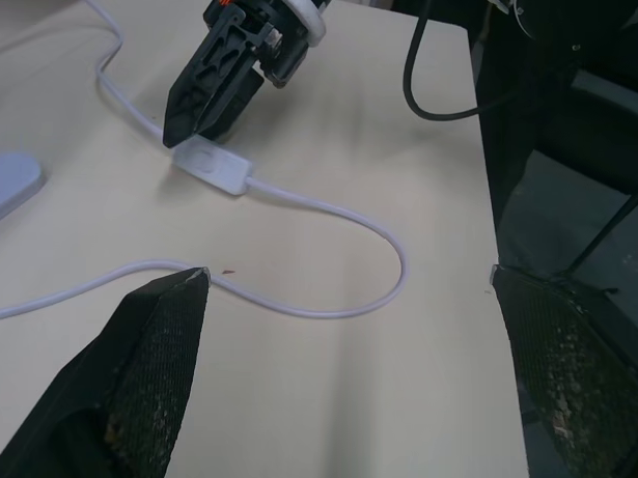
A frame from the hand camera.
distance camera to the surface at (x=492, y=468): 6.9 inches
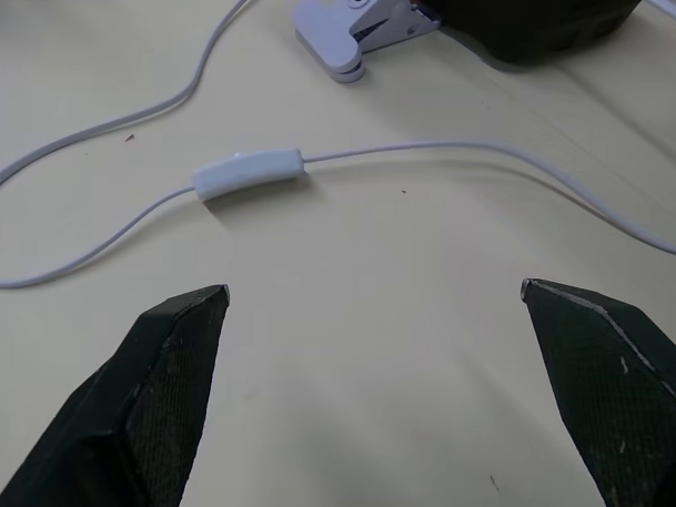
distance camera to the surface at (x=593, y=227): 9.4 inches
